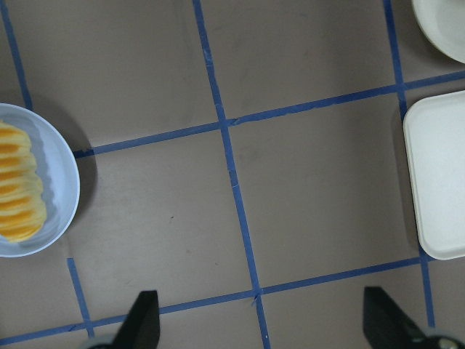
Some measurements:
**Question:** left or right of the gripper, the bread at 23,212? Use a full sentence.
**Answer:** Measured against the claw, the bread at 23,212 lies left.

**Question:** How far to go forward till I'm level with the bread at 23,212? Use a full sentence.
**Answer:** To be level with the bread at 23,212, the gripper must still advance 26 centimeters.

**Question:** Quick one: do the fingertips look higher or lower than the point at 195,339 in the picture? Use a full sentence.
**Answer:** In the picture, the fingertips appear higher than the point at 195,339.

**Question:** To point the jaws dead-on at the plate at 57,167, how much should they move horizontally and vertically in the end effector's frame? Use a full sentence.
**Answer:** To line the gripper up with the plate at 57,167 in its own frame, it should move 25 centimeters left and 4 centimeters up.

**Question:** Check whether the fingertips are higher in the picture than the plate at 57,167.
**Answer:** No.

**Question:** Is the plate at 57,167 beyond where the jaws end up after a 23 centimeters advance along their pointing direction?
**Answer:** yes

